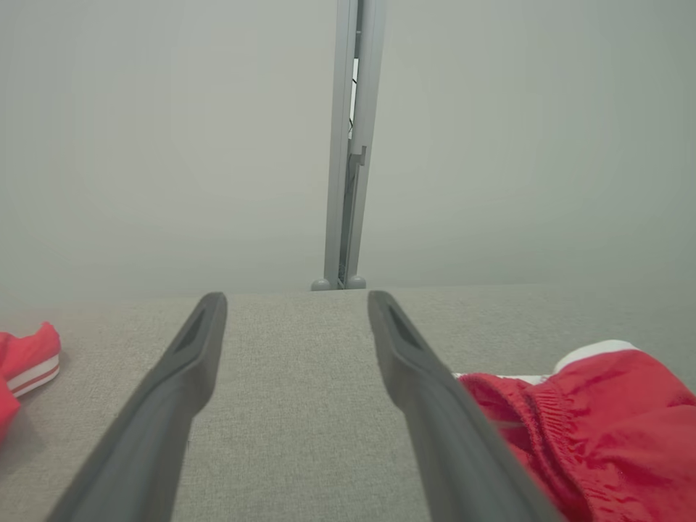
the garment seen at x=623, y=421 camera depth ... 211 mm.
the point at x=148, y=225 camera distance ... 612 mm.
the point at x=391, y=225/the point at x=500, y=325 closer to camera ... The point at x=500, y=325.
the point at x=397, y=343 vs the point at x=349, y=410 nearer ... The point at x=397, y=343.
